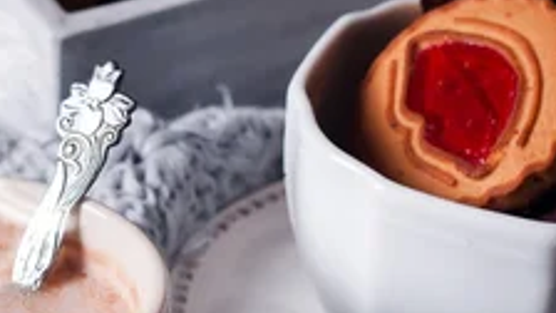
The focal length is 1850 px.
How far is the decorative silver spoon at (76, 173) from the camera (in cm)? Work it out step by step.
Edges: (121, 71), (11, 278)
Actual size across the view ≈ 7.3 cm
Apparent size = √((121 - 11)² + (278 - 71)²) = 234 px
Depth = focal length × actual size / apparent size = 1850 × 7.3 / 234 = 57.7 cm
